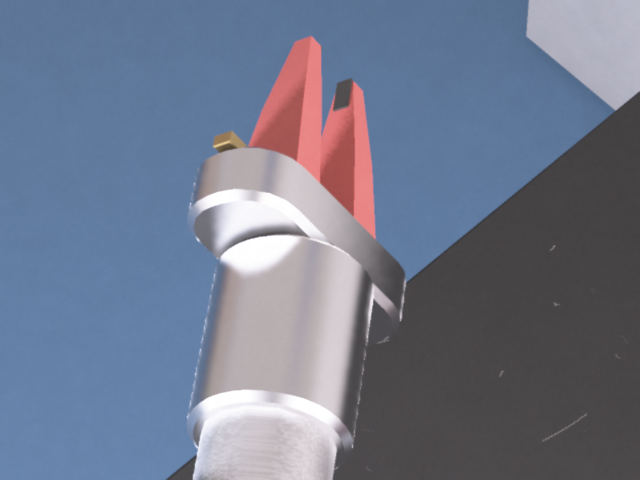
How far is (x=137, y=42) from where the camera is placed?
2.35 meters

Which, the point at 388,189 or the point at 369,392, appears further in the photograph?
the point at 388,189

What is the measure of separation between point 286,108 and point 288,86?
0.047 ft

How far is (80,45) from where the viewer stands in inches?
92.40

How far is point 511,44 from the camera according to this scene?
233.0 centimetres

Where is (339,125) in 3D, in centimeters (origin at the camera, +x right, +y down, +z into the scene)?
(0.8, -4.9, 100.0)

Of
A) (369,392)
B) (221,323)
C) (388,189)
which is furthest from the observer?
(388,189)

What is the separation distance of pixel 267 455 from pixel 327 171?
0.17 meters

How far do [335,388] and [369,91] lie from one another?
4.715 ft

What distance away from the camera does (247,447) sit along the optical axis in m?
0.86

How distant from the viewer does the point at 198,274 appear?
2.21m

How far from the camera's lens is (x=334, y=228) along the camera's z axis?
928 millimetres

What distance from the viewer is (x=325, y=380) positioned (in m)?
0.88

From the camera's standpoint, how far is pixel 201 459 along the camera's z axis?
87.6 centimetres

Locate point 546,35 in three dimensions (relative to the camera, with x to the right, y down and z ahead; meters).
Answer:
(0.222, -0.201, 2.295)

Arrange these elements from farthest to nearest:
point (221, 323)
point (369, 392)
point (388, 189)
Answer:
1. point (388, 189)
2. point (369, 392)
3. point (221, 323)

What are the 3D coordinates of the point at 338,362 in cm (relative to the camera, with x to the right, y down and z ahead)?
(0.7, 4.7, 89.1)

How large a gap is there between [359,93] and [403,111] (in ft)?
4.21

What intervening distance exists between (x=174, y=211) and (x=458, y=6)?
0.37 meters

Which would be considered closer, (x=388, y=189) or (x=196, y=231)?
(x=196, y=231)

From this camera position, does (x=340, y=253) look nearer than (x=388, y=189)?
Yes

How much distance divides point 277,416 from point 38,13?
1550mm

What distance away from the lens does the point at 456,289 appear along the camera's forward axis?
1.26m
